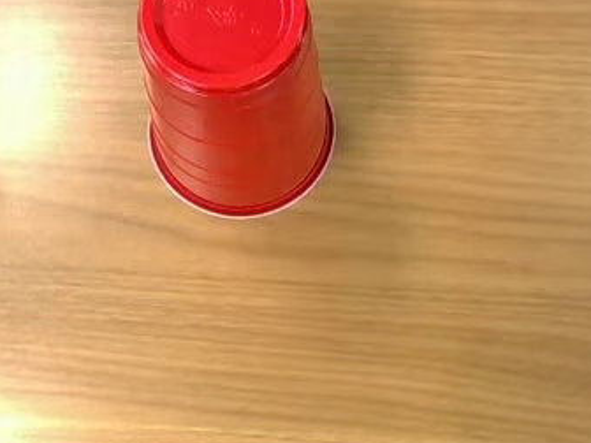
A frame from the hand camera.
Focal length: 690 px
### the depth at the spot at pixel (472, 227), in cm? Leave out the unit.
35.3

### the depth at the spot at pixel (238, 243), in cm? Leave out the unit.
34.9

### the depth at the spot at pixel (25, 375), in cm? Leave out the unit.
33.0

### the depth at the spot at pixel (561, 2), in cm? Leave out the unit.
38.5

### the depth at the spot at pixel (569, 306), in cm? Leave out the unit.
34.4

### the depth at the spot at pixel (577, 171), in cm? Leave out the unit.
36.2

